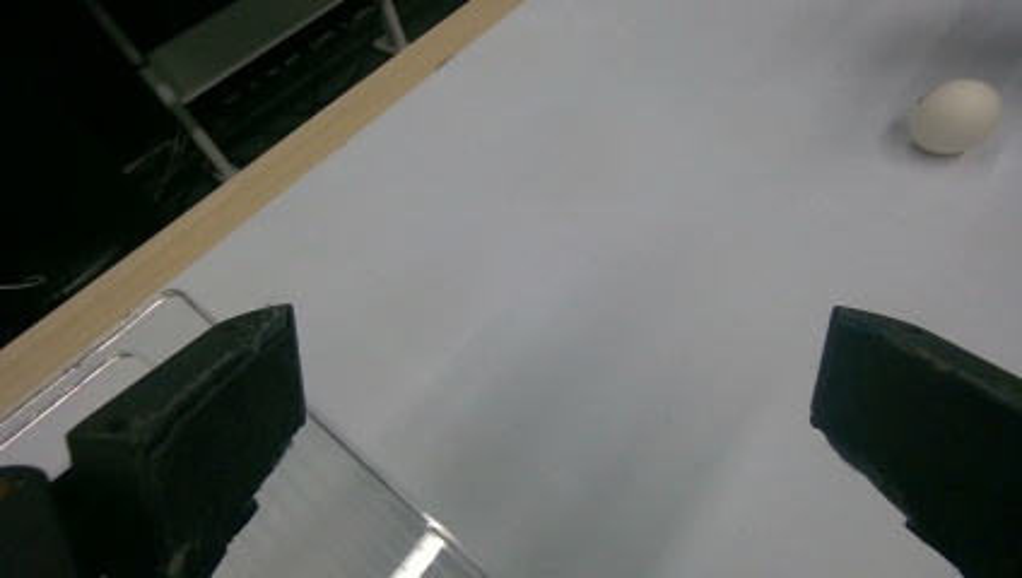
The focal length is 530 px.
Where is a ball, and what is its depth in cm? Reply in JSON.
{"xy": [955, 116], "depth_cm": 28.3}
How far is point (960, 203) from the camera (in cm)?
28.8
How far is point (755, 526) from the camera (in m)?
0.216
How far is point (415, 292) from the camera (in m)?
0.327
